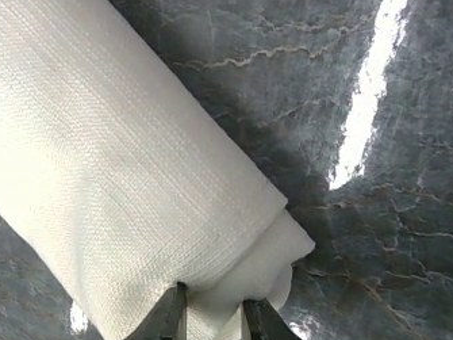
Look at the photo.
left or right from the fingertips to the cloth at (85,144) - Left
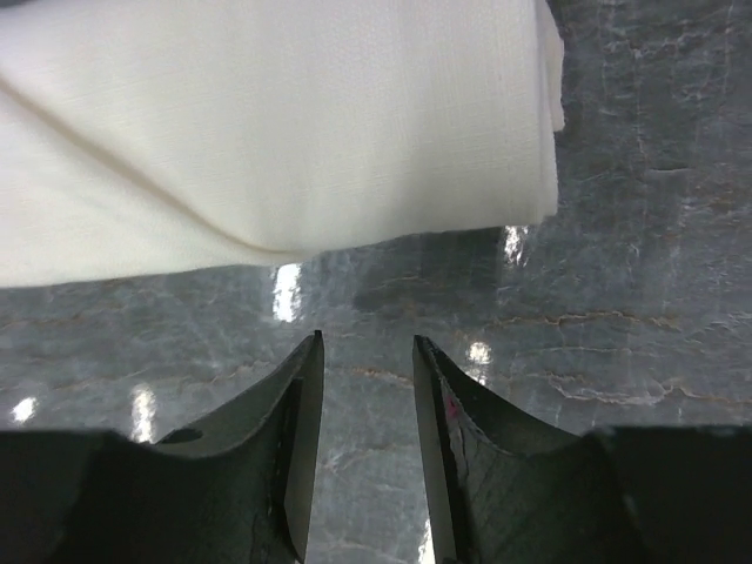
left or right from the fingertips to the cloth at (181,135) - Left
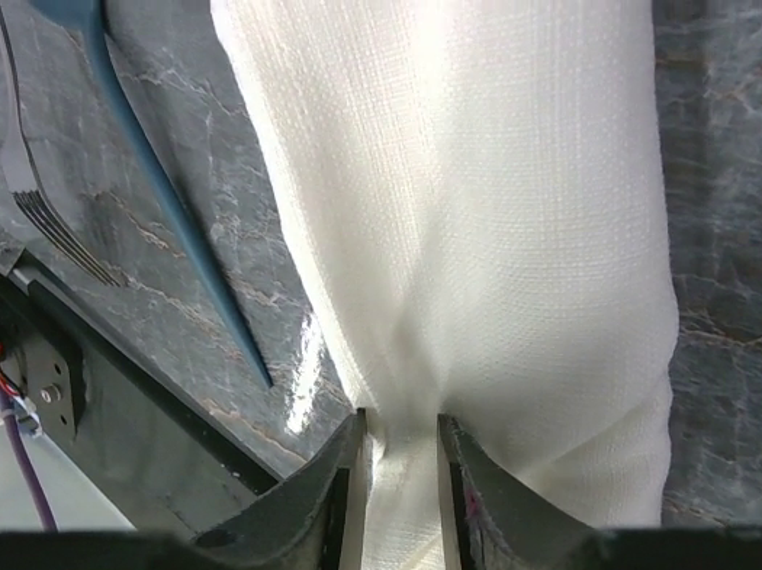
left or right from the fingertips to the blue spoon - Left
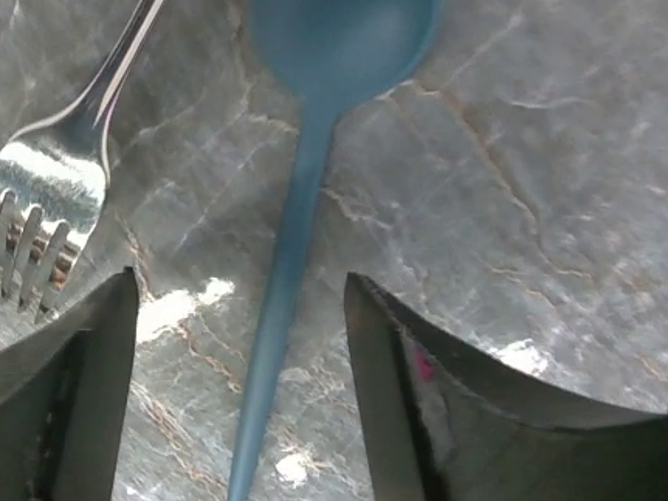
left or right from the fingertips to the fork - Left
